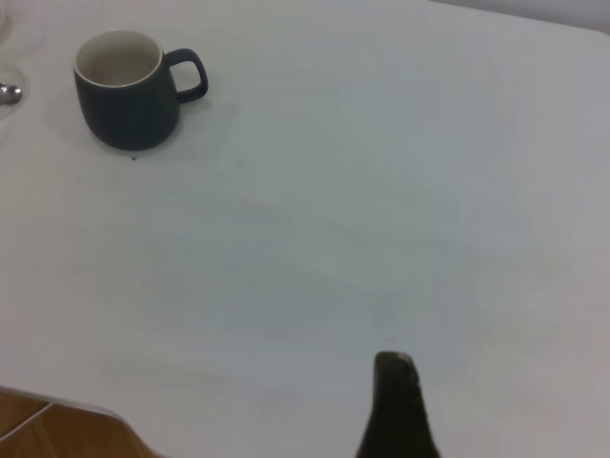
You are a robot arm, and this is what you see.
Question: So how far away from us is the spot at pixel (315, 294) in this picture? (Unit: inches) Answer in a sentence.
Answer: Relative to the camera, the spot at pixel (315, 294) sits at a depth of 20.3 inches.

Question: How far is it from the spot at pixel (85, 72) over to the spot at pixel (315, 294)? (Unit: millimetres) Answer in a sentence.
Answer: The straight-line distance between the spot at pixel (85, 72) and the spot at pixel (315, 294) is 298 millimetres.

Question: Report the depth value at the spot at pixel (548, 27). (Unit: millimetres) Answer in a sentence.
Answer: The estimated depth of the spot at pixel (548, 27) from the camera is 715 millimetres.

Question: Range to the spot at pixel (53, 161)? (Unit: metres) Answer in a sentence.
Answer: Relative to the camera, the spot at pixel (53, 161) sits at a depth of 0.581 metres.

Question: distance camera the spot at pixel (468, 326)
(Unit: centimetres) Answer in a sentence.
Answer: From the lens, the spot at pixel (468, 326) is about 50.5 centimetres away.

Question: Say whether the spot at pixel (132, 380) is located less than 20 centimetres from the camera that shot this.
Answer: No.

